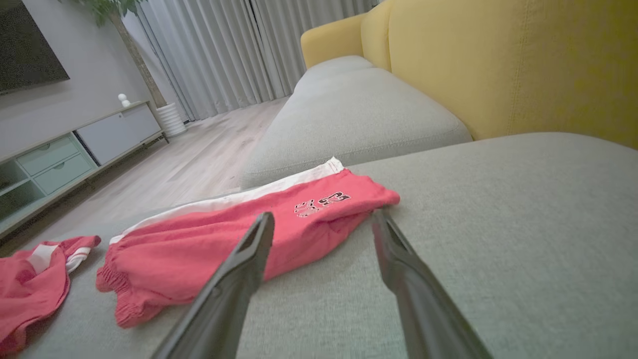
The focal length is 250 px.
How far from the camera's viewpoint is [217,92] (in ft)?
11.209

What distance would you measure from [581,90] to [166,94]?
393.1 centimetres

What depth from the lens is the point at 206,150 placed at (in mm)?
2122

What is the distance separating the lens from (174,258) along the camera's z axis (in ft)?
0.727

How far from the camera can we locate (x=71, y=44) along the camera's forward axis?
83.98 inches

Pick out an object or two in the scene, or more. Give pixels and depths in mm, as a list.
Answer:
- shorts (224, 235): 233 mm

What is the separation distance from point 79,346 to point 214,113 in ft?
12.646

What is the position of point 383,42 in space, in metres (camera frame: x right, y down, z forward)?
(0.361, -0.896, 1.384)

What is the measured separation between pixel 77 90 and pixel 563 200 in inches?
128.67

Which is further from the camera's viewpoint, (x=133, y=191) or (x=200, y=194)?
(x=133, y=191)

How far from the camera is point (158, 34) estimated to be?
10.014 feet

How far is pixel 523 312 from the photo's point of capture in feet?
0.532

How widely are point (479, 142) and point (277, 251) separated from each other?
0.372 meters

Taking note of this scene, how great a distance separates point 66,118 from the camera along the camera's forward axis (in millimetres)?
2025

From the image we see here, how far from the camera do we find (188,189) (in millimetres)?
1479

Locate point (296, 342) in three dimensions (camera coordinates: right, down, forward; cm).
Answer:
(-1.6, 10.4, 17.7)

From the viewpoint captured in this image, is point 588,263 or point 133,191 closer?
point 588,263

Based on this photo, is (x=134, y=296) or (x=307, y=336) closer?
(x=307, y=336)
